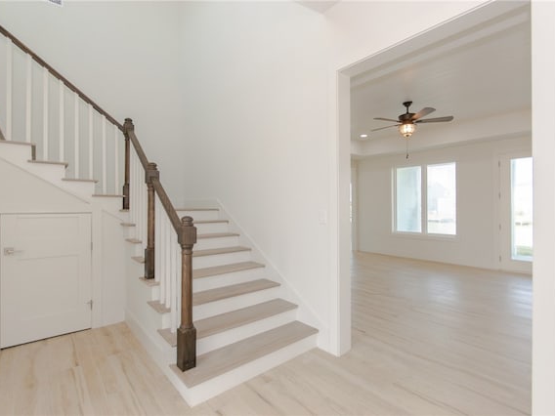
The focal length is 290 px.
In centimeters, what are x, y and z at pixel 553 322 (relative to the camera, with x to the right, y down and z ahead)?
(130, 54, 142)

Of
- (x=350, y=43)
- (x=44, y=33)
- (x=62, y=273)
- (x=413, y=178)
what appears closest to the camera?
(x=350, y=43)

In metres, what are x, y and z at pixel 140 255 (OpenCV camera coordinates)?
(-1.44, 0.50, 3.04)

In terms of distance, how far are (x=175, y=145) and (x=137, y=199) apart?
2339 mm

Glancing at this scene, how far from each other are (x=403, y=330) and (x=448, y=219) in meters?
4.55

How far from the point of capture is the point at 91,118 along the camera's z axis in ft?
10.7

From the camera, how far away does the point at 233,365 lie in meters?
2.10

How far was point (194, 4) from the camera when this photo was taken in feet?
15.6

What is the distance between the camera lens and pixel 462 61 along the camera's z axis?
3363mm

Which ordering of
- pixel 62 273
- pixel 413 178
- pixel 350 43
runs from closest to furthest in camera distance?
pixel 350 43 → pixel 62 273 → pixel 413 178

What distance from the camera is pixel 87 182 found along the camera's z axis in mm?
3103

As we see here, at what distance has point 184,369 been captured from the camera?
79.2 inches

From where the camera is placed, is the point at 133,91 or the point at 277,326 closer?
the point at 277,326

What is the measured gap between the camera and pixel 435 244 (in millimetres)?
6851

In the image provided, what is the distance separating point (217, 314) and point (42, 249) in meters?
1.89

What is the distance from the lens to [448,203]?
6699 mm

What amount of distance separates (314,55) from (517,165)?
5.30 metres

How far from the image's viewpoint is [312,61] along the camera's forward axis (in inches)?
109

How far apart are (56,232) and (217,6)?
368 centimetres

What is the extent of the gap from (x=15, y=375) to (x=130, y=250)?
1350mm

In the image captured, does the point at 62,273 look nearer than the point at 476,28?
No

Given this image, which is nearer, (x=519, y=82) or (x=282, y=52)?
(x=282, y=52)

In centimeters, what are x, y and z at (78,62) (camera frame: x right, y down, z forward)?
(-288, -210, 421)
